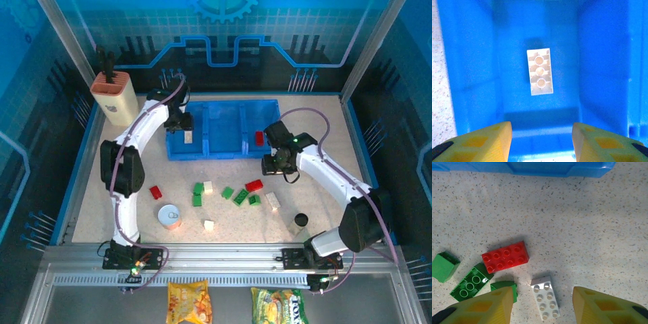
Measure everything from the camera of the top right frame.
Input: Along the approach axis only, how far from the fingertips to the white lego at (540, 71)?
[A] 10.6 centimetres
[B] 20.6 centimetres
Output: A
